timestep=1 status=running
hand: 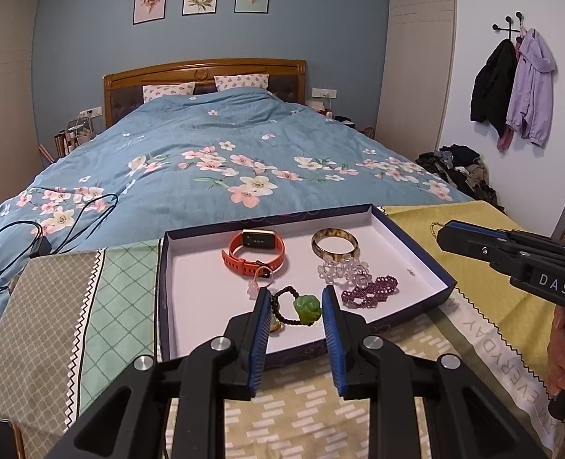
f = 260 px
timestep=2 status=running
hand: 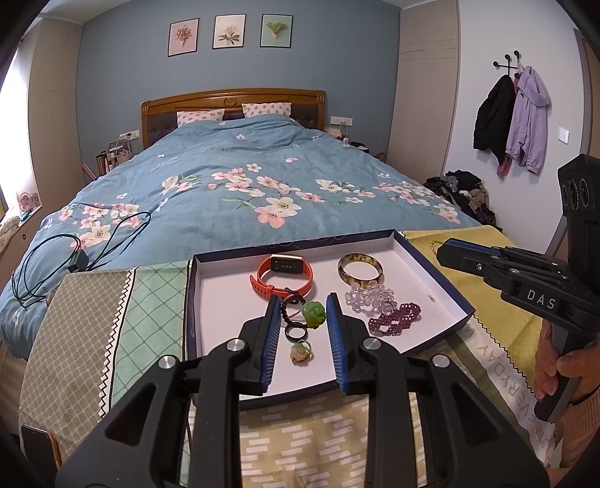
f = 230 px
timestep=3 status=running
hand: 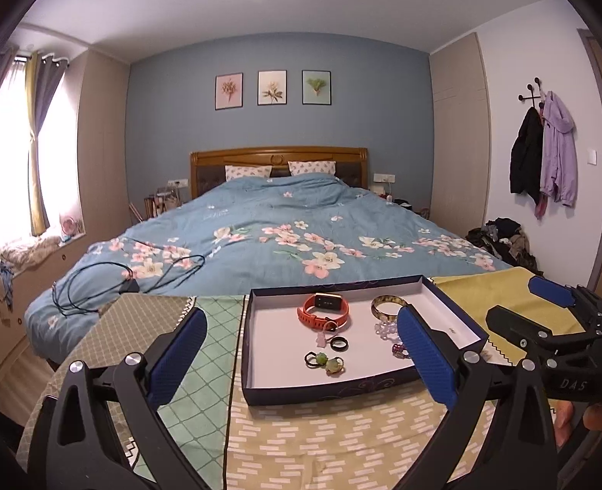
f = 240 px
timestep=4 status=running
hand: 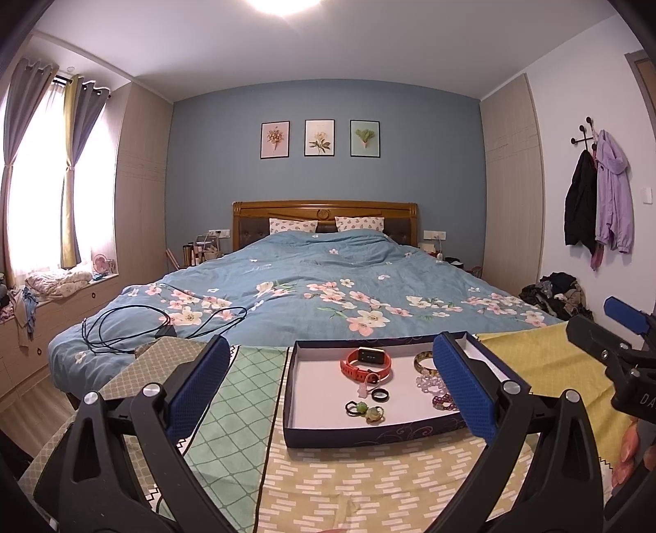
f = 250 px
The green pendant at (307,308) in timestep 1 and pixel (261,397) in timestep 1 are 11.0 cm apart.
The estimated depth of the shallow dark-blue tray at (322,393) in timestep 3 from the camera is 19.2 cm.
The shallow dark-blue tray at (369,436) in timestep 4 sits 20.1 cm from the camera.
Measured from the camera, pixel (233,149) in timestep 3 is 216.4 cm away.
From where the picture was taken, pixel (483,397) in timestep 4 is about 6.3 cm away.
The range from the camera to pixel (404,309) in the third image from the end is 24.6 cm.
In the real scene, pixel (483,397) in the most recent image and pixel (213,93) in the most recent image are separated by 323.0 cm, point to point.
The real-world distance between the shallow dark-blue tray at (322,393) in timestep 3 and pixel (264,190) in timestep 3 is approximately 177.9 cm.
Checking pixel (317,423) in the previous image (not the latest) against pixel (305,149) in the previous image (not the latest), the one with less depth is pixel (317,423) in the previous image (not the latest).
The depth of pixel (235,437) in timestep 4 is 20.5 cm.
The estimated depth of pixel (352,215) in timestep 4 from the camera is 231.7 cm.
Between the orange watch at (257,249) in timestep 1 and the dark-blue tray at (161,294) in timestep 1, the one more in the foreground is the dark-blue tray.
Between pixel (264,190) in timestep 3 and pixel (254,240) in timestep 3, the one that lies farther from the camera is pixel (264,190) in timestep 3.
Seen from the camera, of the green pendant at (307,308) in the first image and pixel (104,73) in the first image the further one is pixel (104,73) in the first image.
